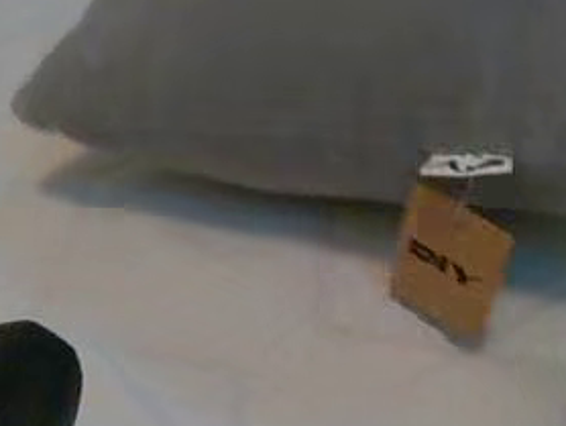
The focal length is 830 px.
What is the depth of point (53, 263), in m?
0.34
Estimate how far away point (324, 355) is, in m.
0.30
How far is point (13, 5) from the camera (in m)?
0.48
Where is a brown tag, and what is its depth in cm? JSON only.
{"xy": [453, 259], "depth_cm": 28.9}
